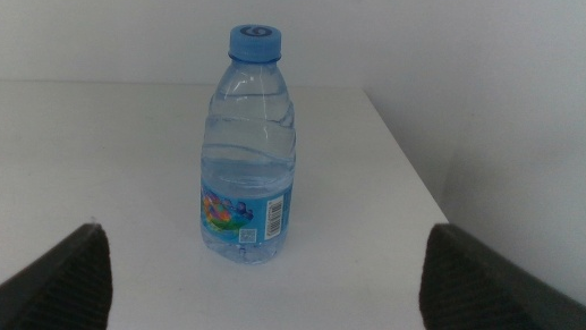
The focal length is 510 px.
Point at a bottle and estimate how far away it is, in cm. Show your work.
Pixel: (248, 143)
Edge pixels: (204, 140), (294, 148)
Apparent size = √((294 − 204)² + (148 − 140)²) = 90 px
True size ≈ 6.1 cm
Depth = focal length × true size ÷ apparent size = 510 × 6.1 ÷ 90 = 34.6 cm
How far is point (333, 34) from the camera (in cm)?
61.5
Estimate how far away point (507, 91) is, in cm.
57.2
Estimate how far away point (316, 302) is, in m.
0.34
